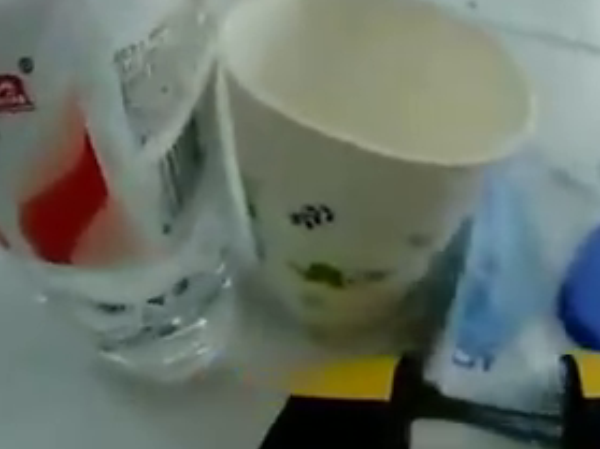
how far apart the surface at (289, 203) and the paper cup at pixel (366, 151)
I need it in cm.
2.4 cm

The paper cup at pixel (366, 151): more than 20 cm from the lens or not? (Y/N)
N

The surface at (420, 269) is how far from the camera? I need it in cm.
11.0 cm

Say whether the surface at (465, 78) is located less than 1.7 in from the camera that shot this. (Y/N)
N

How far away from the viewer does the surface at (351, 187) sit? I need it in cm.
8.1 cm

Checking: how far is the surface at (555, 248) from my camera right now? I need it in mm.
141 mm

